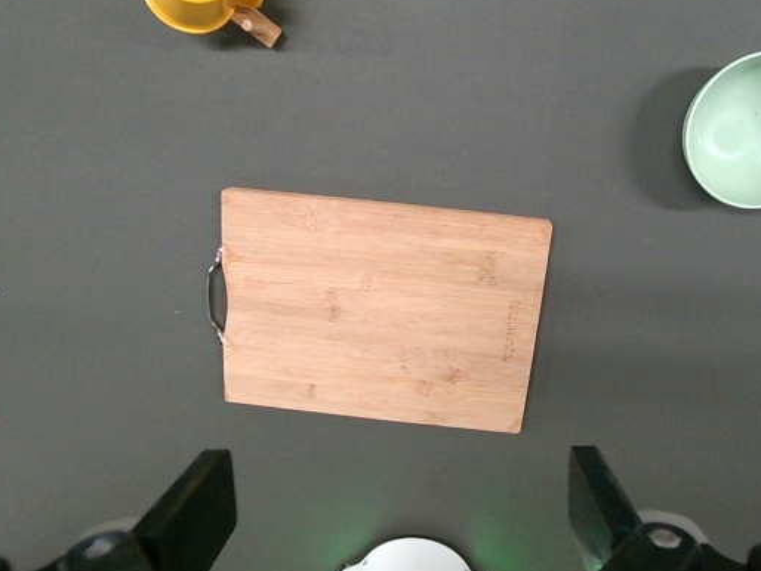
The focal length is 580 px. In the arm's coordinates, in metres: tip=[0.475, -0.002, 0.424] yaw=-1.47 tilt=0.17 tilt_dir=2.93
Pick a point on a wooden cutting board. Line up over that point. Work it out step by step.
Wooden cutting board: pixel (373, 309)
Going straight down, the gripper lands at: (451, 224)
Gap right in the picture ≈ -0.082 m
Gap up in the picture ≈ -0.088 m
Picture right, in the arm's axes = (cos(yaw), sin(yaw)) = (cos(-1.47), sin(-1.47)) = (0.101, -0.995)
Picture up, in the arm's axes = (-sin(yaw), cos(yaw)) = (0.995, 0.101)
Move = gap right × picture right + gap up × picture up = -0.082 × (0.101, -0.995) + (-0.088) × (0.995, 0.101) = (-0.096, 0.073) m
New position = tip + move = (0.475, -0.002) + (-0.096, 0.073) = (0.379, 0.071) m
Distance to move = √((-0.096)² + 0.073²) = 0.121 m
Already lined up (within 0.02 m)? 0.121 ≥ 0.02, so no
